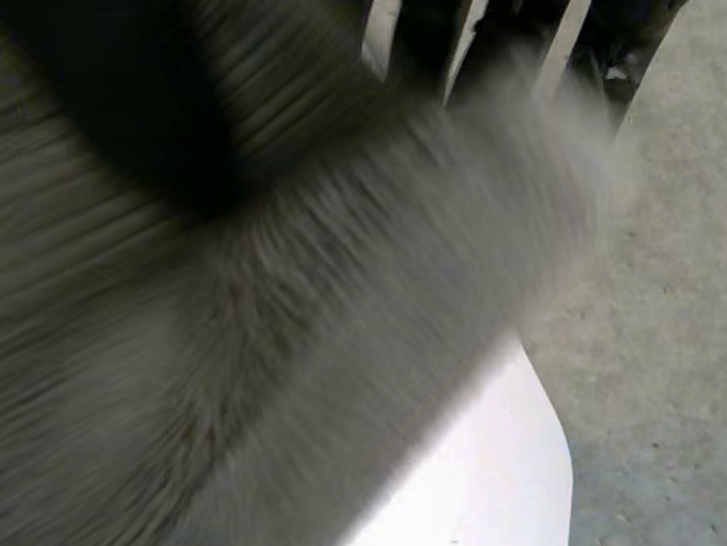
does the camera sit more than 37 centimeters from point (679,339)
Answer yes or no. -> Yes
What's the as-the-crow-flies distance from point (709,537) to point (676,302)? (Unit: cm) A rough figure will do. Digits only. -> 22
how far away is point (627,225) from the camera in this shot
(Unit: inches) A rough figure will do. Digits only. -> 19
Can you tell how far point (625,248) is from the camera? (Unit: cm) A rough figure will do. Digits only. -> 50
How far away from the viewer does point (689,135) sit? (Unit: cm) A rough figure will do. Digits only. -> 45
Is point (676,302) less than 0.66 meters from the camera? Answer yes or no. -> Yes
